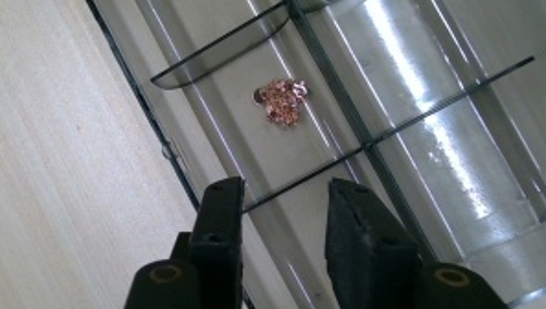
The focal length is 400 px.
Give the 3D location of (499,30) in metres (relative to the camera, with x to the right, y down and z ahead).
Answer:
(0.087, -0.048, 0.164)

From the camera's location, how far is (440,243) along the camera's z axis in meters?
0.163

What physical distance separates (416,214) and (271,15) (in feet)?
0.329

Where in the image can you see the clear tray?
[133, 50]

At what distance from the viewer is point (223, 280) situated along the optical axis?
7.1 cm

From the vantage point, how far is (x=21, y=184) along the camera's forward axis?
176 millimetres

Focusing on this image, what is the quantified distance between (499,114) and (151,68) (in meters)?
0.143

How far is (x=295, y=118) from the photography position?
0.167 m

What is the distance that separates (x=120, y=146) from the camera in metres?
0.174

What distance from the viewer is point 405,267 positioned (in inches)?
2.77

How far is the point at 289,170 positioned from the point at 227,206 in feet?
0.277

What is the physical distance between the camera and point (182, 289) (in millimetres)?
63

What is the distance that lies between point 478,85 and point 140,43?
14.0cm

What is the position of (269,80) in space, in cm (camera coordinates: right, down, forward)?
(-0.2, -3.1, 17.0)

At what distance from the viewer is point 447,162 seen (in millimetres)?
164
